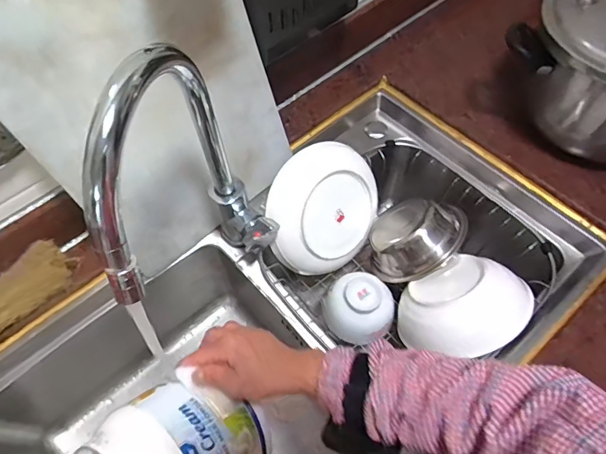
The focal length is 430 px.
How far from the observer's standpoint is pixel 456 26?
81.5 cm

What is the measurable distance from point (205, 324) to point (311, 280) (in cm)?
21.1

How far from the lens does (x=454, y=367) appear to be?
352 mm

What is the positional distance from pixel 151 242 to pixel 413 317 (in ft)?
1.217

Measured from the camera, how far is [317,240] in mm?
633

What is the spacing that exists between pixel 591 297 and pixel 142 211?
56.7 cm

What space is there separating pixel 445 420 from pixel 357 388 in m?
0.071

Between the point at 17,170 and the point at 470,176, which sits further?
the point at 470,176

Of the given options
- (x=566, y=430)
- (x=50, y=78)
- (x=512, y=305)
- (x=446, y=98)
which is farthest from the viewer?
(x=446, y=98)

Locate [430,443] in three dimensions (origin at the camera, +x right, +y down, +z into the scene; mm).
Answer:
(102, 174, 352)

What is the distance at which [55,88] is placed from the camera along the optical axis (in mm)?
394

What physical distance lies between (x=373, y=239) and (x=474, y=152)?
20.3 cm

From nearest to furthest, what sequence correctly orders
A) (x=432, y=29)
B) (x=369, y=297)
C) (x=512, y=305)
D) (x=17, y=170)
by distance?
(x=17, y=170)
(x=512, y=305)
(x=369, y=297)
(x=432, y=29)

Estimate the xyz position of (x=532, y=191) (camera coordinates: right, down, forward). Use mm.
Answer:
(327, -51, 630)

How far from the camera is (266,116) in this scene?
59.0 centimetres

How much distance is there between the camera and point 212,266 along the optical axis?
2.264 feet

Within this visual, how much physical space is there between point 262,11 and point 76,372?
65.8cm

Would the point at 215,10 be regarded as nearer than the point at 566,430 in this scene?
No

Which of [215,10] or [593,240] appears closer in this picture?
[215,10]

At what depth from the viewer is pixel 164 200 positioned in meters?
0.565

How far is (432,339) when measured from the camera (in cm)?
56.9

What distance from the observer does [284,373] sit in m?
0.398

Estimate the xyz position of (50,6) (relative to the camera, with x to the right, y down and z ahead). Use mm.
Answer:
(-219, -191, 362)
